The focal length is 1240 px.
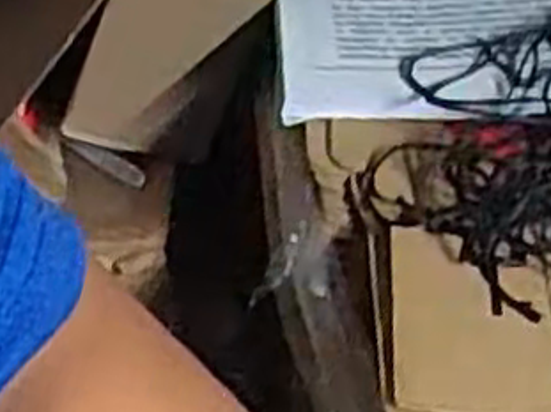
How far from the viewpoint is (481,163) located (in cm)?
47.0

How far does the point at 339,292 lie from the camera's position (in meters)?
0.459

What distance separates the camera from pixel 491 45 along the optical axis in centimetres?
51.7

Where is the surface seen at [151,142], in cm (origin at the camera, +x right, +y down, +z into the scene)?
(-6.0, -3.1, 60.0)

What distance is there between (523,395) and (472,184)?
0.093 m

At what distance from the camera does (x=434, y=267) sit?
1.476ft

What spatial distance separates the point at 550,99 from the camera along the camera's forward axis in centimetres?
48.9

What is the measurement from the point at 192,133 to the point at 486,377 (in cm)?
22.6

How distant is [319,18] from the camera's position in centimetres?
53.6

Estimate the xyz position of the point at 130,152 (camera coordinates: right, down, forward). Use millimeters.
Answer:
(-71, -26, 606)

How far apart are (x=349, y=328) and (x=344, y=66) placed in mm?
122

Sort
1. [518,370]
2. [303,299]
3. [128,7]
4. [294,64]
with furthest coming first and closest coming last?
[128,7] → [294,64] → [303,299] → [518,370]

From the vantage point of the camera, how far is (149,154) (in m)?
0.603

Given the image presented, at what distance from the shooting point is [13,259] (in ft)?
0.758

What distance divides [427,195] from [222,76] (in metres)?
0.129

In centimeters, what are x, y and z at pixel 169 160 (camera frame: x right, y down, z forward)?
(-5.1, -2.2, 59.8)

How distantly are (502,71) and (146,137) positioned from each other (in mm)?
184

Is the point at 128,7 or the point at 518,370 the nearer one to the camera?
the point at 518,370

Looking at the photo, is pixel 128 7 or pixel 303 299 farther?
pixel 128 7

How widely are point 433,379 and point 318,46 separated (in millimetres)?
171

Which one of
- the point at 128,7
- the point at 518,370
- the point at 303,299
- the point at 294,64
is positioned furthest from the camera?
the point at 128,7

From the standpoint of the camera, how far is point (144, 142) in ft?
1.978
